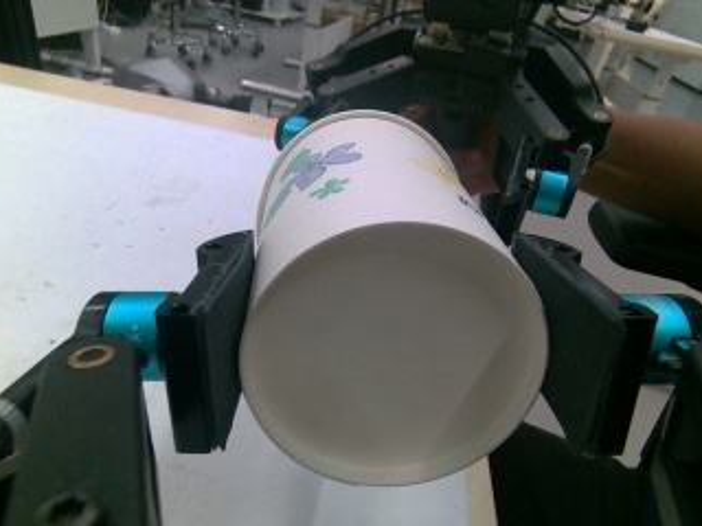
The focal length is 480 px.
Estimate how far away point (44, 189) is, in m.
0.334
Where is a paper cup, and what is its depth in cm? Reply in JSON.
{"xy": [393, 349], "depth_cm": 8.2}
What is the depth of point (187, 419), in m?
0.077
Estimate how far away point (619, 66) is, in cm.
338.3
